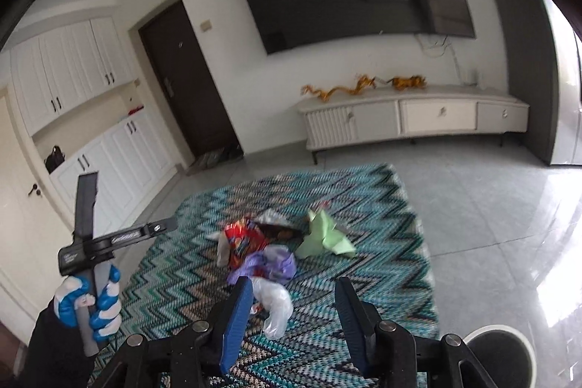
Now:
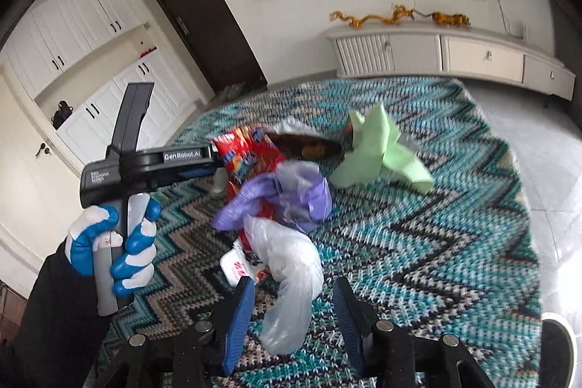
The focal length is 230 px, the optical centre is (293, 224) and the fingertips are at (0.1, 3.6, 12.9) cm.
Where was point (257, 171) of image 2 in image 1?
[250, 249]
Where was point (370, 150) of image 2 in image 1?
[317, 236]
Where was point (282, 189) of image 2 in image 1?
[267, 260]
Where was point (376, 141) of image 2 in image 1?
[320, 230]
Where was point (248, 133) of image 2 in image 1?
[244, 224]
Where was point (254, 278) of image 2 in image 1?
[254, 311]
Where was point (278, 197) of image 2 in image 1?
[265, 265]
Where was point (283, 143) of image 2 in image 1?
[265, 228]
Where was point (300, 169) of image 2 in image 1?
[277, 250]
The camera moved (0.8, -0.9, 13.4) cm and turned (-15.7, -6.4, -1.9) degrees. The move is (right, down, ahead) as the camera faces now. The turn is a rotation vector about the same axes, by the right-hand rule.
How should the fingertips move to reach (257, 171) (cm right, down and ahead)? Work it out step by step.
In image 1: (250, 249)
Lens distortion: small
Corrected for the turn = (250, 249) rotated by (15.7, 6.4, 1.9) degrees = (276, 185)
Shift in x = 276 - 257 = 19 px
Pixels from centre = 276 - 293 = -17 px
Depth = (focal length * move right - pixels from centre * move ahead) / shift = (230 * 0.8 - (-17) * 13.4) / 19 = (184 - (-227.8)) / 19 = 411.8 / 19 = 21.7 cm
Right of the camera ≈ -3.5 cm
Down from the camera ≈ -5.2 cm
Offset = (right, down, depth) - fingertips = (-3.5, -5.2, 21.7) - (0.1, 3.6, 12.9) = (-3.6, -8.8, 8.8) cm
Between the fingers? no
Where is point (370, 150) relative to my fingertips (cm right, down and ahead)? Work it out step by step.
In image 1: (317, 236)
Lens distortion: too large to triangulate
Depth ≈ 15.7 cm
Right of the camera ≈ 5.7 cm
Down from the camera ≈ -5.5 cm
Offset = (right, down, depth) - fingertips = (5.7, -5.5, 15.7) - (0.1, 3.6, 12.9) = (5.6, -9.1, 2.8) cm
Between the fingers? no
